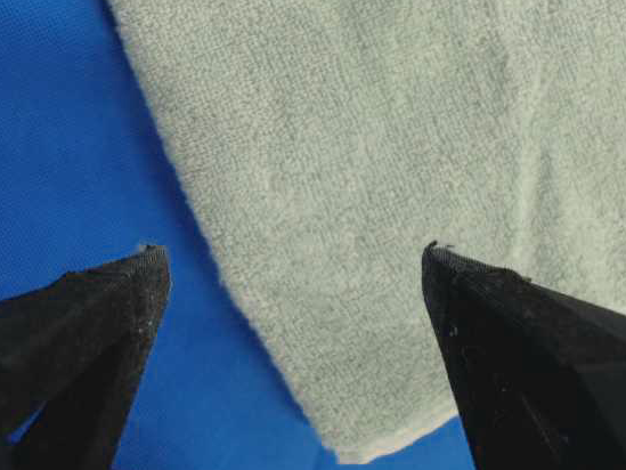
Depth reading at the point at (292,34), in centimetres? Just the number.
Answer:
24.6
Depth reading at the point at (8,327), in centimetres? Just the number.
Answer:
10.3
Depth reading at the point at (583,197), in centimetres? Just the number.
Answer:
26.9
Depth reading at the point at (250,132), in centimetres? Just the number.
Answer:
24.8
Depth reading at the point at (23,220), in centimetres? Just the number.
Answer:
25.6
